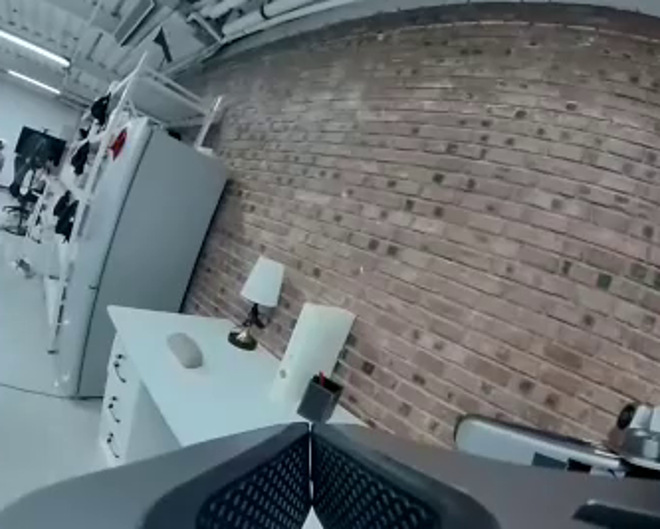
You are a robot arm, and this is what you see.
Q: camera to the point at column 110, row 476 distance pls
A: 5.6cm.
Q: camera to the point at column 224, row 399 distance pls
A: 78.1cm.
Q: camera to the point at column 266, row 12 distance pls
A: 155.3cm.
Q: camera to the point at column 141, row 312 distance pls
A: 109.3cm.
Q: camera to the point at column 546, row 304 distance pls
A: 75.9cm.
Q: camera to the point at column 306, row 62 distance pls
A: 161.5cm.
Q: Checking: how far is the point at column 288, row 361 from my camera right now?
A: 90.4cm.
Q: The point at column 288, row 361 and the point at column 546, row 304: distance?
A: 79.5cm.
